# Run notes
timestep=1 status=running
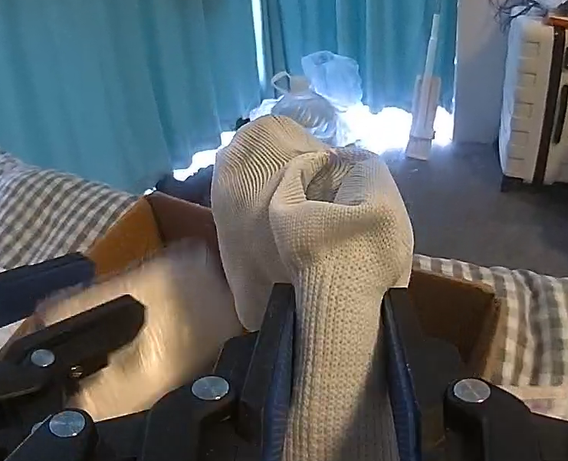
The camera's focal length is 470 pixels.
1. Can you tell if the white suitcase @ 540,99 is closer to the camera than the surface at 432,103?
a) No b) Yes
b
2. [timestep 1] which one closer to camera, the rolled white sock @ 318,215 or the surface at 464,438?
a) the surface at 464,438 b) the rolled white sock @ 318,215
a
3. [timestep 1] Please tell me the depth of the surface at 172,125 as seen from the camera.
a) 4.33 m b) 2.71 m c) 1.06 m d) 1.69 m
d
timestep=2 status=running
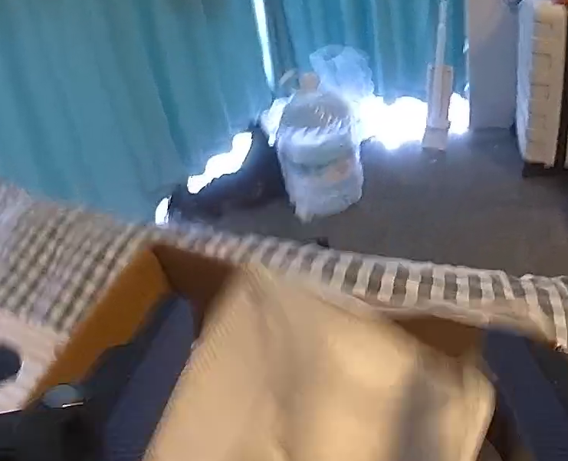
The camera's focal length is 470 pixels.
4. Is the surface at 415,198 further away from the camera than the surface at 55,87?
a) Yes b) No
a
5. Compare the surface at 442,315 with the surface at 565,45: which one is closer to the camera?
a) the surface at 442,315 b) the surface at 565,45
a
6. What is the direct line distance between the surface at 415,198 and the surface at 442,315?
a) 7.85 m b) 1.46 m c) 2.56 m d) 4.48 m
b
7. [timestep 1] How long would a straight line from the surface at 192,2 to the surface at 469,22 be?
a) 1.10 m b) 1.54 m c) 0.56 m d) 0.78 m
a
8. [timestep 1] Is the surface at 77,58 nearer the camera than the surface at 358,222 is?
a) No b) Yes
a
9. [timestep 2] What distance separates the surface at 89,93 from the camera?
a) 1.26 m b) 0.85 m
a
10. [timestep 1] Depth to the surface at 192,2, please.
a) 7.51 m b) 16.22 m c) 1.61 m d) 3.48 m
c
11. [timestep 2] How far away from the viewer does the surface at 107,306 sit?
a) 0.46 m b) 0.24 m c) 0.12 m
b
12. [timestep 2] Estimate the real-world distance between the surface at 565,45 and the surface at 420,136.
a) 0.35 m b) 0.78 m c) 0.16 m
b
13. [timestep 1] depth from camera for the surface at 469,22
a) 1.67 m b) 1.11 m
a
